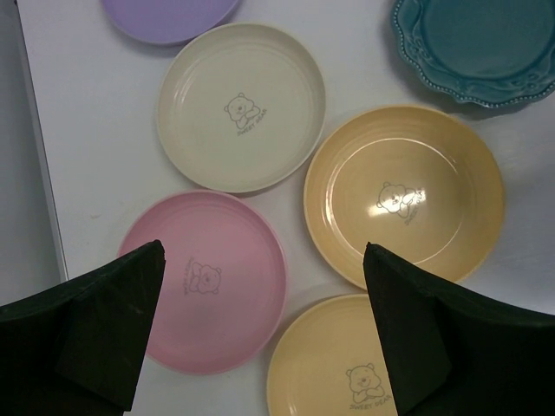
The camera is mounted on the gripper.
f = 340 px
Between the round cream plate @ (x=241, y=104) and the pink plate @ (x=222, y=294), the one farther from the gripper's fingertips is the round cream plate.
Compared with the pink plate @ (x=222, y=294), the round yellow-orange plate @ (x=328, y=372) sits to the right in the photo.
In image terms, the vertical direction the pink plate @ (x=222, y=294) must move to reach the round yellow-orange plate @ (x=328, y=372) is down.
